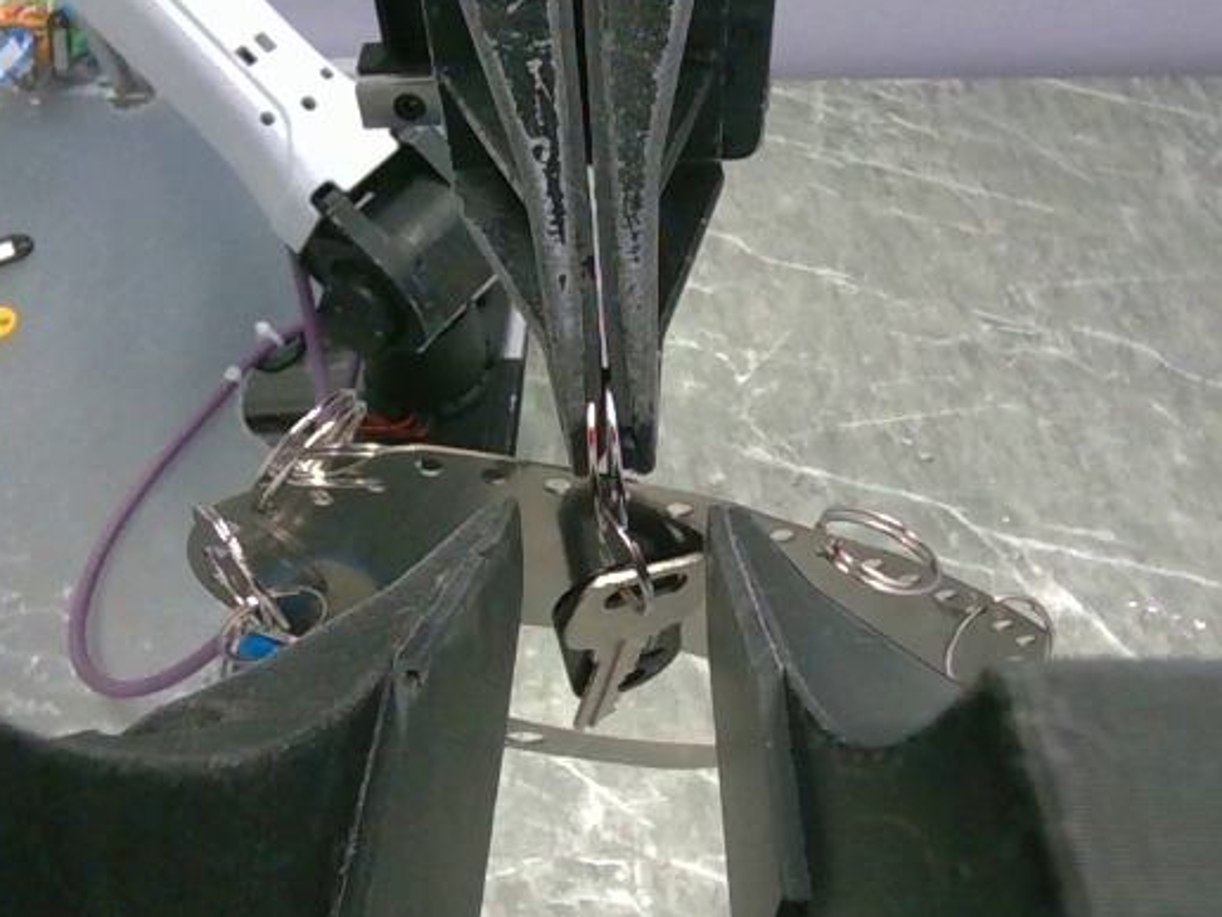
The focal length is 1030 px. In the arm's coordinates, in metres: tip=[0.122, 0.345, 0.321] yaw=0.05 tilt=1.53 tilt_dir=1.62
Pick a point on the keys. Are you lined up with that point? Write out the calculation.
Keys: at (607, 614)
Spot straight below the gripper: (616, 536)
Error right in the image ≈ -0.001 m
Error up in the image ≈ -0.009 m
Image right, in the arm's axes = (cos(yaw), sin(yaw)) = (cos(0.05), sin(0.05)) = (0.999, 0.050)
Image up, in the arm's axes = (-sin(yaw), cos(yaw)) = (-0.050, 0.999)
Move = error right · image right + error up · image up = -0.001 · (0.999, 0.050) + (-0.009) · (-0.050, 0.999) = (-0.001, -0.009) m
New position = tip + move = (0.122, 0.345) + (-0.001, -0.009) = (0.121, 0.336) m
Length of the move = √((-0.001)² + (-0.009)²) = 0.009 m
Lined up (within 0.02 m)? 0.009 < 0.02, so yes
